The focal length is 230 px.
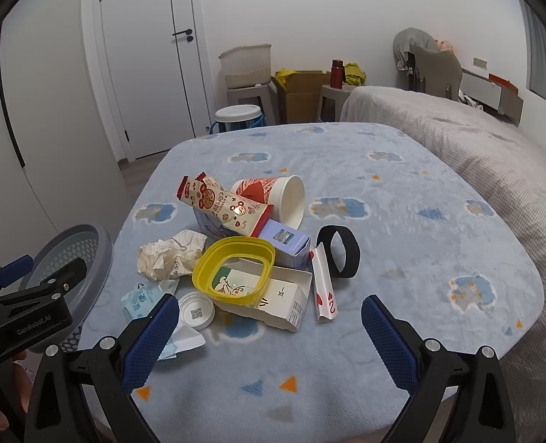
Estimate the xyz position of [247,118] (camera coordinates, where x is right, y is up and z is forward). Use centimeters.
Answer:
(-13.2, 54.5, 110.8)

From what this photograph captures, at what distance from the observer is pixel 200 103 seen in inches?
62.65

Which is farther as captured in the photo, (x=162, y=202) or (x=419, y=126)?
(x=419, y=126)

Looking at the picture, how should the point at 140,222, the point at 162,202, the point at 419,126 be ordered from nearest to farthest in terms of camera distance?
the point at 140,222, the point at 162,202, the point at 419,126

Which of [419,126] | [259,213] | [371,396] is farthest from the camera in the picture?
[419,126]

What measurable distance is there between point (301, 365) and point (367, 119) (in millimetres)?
925

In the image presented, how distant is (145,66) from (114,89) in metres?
0.340

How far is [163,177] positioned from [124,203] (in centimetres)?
71.1

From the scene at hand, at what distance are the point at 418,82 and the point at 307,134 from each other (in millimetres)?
1613

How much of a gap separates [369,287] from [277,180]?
0.155 meters

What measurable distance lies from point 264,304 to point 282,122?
1.619 m

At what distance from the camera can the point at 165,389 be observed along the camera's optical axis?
14.4cm

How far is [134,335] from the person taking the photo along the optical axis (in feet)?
0.222

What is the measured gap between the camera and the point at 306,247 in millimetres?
214

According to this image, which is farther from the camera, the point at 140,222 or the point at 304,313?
the point at 140,222

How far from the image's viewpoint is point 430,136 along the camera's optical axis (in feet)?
1.636

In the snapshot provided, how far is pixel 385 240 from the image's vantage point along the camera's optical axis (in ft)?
0.862

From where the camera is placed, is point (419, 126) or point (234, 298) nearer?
point (234, 298)

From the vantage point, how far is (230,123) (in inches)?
44.75

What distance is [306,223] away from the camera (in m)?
0.298

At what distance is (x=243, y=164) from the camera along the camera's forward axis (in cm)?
44.3

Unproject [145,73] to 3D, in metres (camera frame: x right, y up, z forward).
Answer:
(-1.006, 1.198, 1.322)

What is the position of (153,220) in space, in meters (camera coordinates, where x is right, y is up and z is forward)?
(-0.192, 0.003, 0.330)
